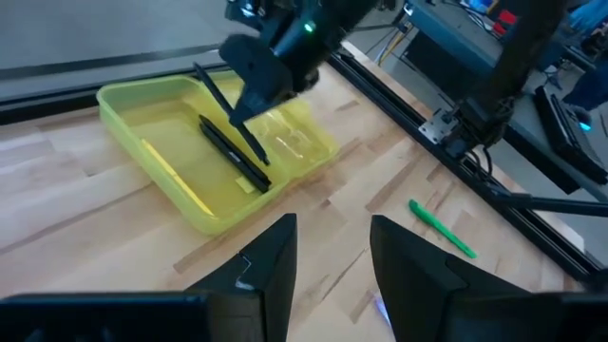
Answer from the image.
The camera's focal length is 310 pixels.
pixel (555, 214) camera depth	69.9 cm
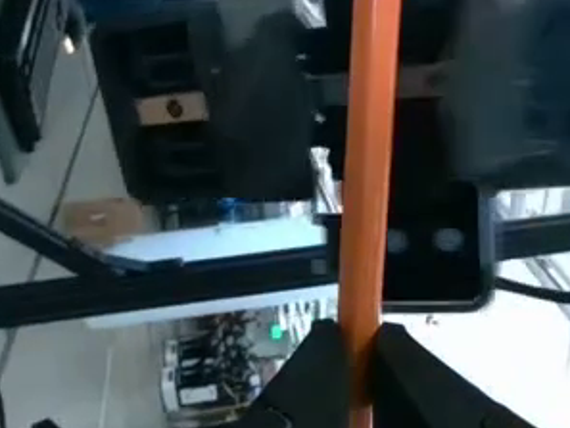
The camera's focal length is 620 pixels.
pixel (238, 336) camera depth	562.1 cm
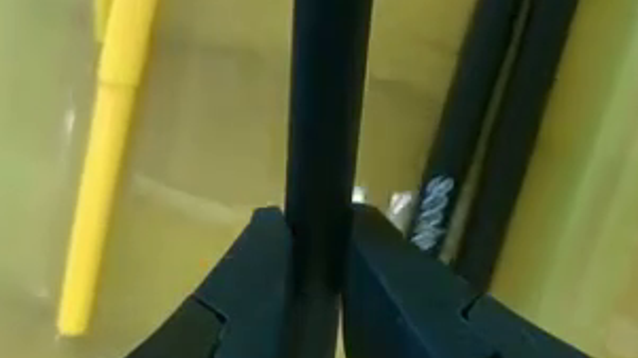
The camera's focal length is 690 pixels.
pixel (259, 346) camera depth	6.5 cm
